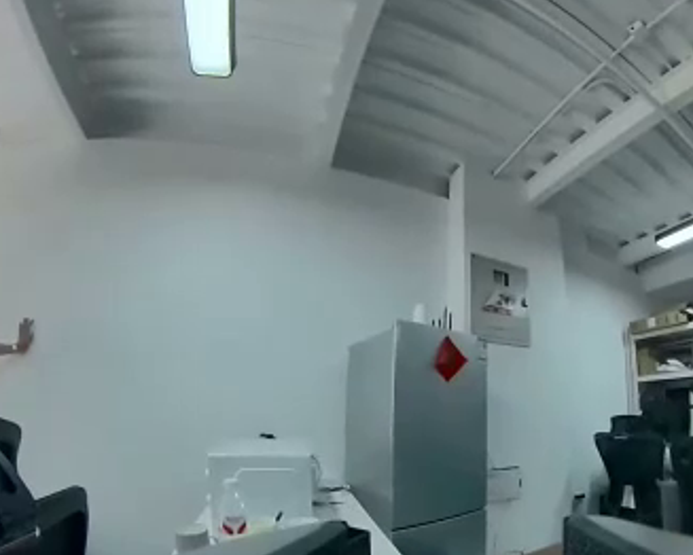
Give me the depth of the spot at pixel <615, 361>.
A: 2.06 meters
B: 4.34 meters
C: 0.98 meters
A: 2.06 meters
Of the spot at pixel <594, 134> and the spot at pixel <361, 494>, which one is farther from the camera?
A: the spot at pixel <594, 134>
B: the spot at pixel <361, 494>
A: the spot at pixel <594, 134>
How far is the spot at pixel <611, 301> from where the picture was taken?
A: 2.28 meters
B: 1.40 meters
A: 2.28 meters
